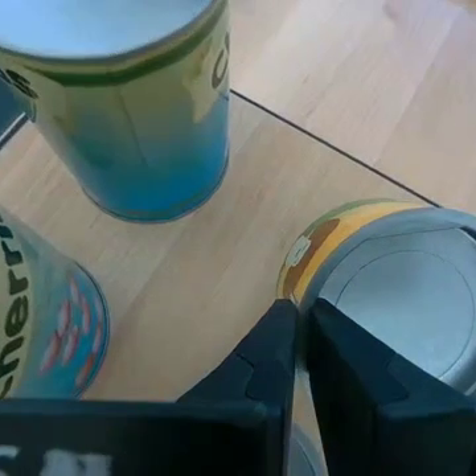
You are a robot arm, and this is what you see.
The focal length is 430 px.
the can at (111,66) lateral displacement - 1.6 in left
